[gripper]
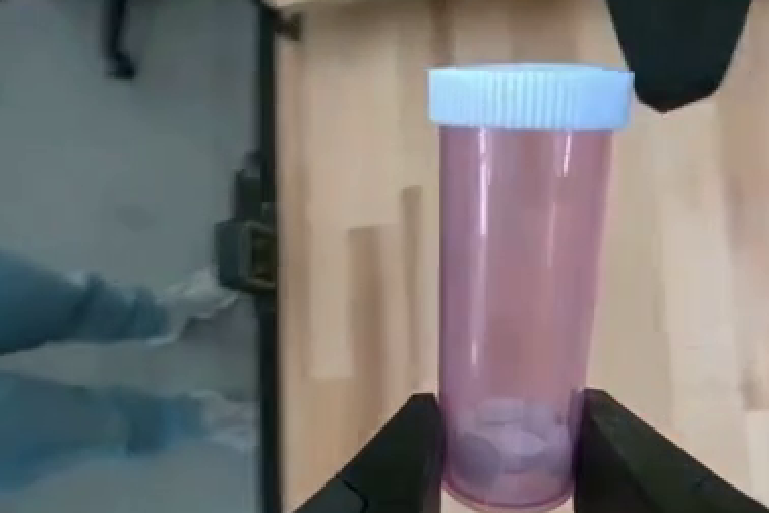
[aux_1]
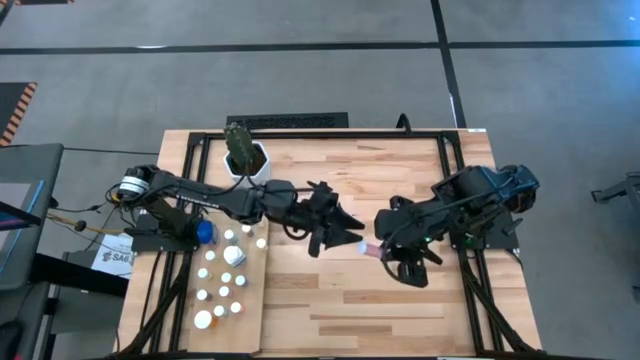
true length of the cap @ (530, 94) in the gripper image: 0.026 metres
